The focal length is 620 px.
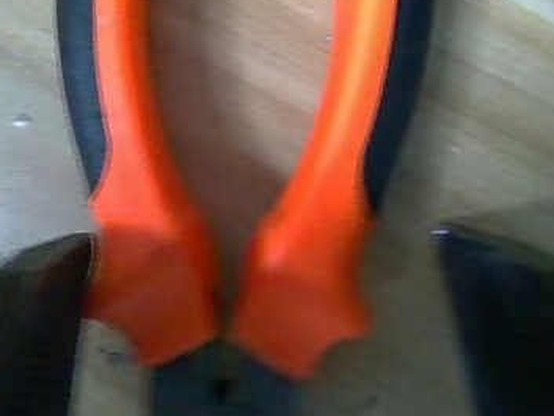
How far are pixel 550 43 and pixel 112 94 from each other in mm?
73

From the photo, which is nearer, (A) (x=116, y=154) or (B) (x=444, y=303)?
(A) (x=116, y=154)

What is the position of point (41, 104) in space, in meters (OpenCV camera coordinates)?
(-0.040, -0.018, 0.102)

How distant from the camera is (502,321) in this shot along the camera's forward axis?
84 millimetres

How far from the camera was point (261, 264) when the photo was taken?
3.44 inches

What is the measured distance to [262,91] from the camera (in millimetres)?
103

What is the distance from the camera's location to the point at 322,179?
0.287 ft

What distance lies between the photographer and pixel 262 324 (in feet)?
0.291

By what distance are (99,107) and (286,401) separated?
0.050m

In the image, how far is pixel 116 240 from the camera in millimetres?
85

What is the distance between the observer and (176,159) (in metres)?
0.100

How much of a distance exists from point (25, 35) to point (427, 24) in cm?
6.5

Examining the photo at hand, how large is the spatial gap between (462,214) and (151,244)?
0.171 ft

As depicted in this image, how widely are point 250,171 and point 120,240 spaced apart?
0.027m

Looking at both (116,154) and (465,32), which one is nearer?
(116,154)

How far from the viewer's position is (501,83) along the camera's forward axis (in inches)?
4.20

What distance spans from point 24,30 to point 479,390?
0.091 meters

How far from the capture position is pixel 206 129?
0.101 metres

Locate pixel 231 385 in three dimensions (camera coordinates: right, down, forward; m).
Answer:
(-0.007, 0.026, 0.091)

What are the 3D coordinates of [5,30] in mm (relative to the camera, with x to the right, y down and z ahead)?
(-46, -31, 101)
